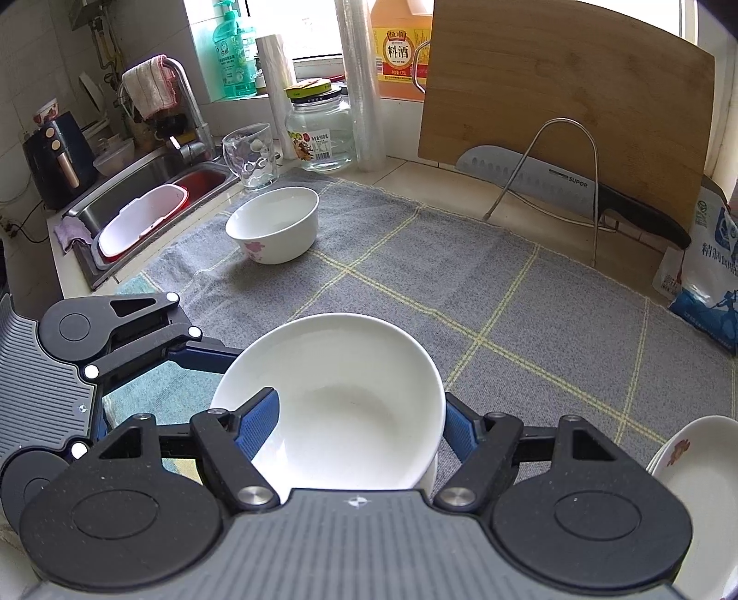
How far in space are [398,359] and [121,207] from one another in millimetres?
1093

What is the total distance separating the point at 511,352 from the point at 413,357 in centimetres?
16.4

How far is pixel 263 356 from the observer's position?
15.8 cm

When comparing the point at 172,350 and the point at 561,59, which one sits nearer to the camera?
the point at 172,350

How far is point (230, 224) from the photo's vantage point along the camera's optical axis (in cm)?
37.0

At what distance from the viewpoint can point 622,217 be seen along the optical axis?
0.916ft

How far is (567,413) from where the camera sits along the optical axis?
0.741ft

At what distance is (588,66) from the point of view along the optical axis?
0.756 feet

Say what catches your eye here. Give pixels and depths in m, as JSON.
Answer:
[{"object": "sink", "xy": [152, 180], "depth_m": 0.898}, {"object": "grey towel", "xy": [415, 277], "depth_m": 0.341}]

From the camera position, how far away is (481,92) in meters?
0.322

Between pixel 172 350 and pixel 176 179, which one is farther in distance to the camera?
pixel 176 179

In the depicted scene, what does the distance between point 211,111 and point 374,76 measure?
59.5cm

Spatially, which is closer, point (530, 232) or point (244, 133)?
point (530, 232)

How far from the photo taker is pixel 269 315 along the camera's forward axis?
1.090 ft

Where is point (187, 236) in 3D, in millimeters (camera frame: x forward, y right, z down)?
(450, -249, -118)

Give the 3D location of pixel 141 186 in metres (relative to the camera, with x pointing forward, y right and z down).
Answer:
(0.884, -0.688, -0.415)

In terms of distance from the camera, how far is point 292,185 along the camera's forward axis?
0.507 m

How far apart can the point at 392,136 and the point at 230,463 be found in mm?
560
